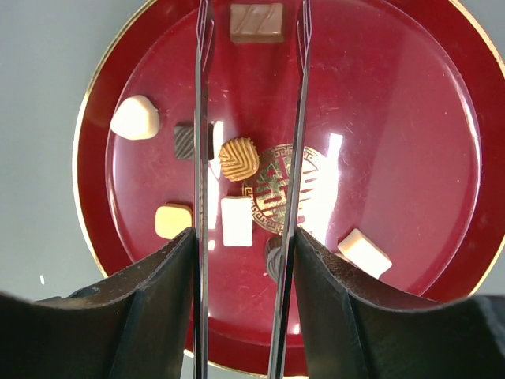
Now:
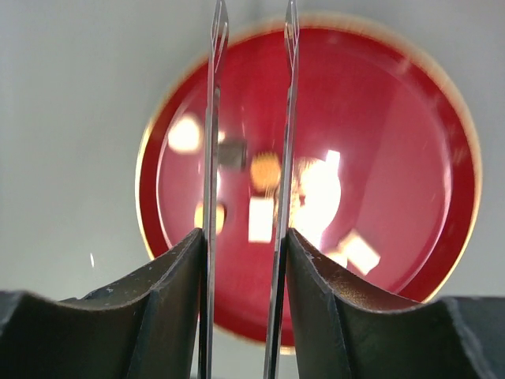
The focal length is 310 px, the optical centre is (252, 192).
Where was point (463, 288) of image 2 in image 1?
[497, 294]
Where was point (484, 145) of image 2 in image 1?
out of view
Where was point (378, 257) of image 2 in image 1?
[389, 261]
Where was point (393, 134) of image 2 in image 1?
[403, 103]
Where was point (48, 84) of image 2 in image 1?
out of view
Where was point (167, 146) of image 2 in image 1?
[111, 135]
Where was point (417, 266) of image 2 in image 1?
[438, 269]
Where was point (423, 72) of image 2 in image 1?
[443, 12]
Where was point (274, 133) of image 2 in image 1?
[247, 110]
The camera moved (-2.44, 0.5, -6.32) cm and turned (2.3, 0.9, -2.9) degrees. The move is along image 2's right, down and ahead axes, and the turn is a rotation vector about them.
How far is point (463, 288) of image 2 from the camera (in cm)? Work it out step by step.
In image 1: (497, 294)
Lens distortion: small
Corrected for the turn = (497, 294) rotated by (-2.3, -0.9, 2.9) degrees = (487, 319)
Parallax in y = 319 - 288 = 31 px
Pixels from centre = 319 - 192 = 127 px
Depth = (focal length × move down - pixels from centre × move ahead) / parallax = (310 × 0.5 - 127 × (-6.32)) / 31 = (155 - (-802.64)) / 31 = 957.64 / 31 = 30.9 cm
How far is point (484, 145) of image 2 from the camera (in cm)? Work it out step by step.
In image 1: out of view, so can't triangulate
Depth ≈ 28.1 cm
